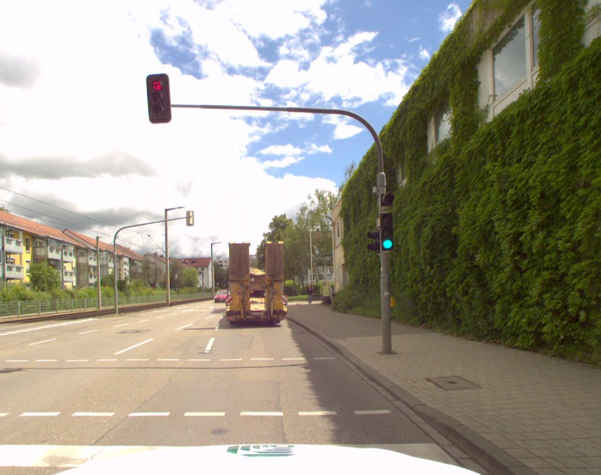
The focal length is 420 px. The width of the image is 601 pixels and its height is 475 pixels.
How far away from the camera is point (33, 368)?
7895 millimetres

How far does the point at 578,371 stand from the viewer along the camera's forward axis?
6.71 metres

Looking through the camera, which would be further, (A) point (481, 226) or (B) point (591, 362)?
(A) point (481, 226)

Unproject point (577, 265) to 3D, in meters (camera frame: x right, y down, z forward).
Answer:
(4.54, 0.50, 7.47)

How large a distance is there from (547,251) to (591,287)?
107 cm

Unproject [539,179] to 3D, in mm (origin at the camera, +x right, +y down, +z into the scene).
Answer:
(4388, -1007, 8489)

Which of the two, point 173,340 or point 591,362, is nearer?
point 591,362

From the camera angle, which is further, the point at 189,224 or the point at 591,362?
the point at 189,224

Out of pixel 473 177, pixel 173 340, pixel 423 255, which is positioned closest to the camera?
pixel 473 177

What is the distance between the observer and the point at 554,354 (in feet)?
25.9

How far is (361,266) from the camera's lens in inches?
933

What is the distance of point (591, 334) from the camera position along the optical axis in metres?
7.41

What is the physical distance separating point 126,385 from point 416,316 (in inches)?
404

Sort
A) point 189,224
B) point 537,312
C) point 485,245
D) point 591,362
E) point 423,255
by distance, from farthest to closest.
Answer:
point 189,224 → point 423,255 → point 485,245 → point 537,312 → point 591,362

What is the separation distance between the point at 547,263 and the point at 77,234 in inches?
2786

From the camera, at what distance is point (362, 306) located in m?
21.0

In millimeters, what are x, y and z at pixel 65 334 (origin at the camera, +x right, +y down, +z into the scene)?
(-8976, 3615, 14738)

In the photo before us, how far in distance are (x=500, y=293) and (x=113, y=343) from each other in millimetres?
10381

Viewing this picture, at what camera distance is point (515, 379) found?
6300 millimetres

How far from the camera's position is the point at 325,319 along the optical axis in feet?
60.7

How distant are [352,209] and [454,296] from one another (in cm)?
1612

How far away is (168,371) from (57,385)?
194cm

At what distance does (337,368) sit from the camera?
319 inches
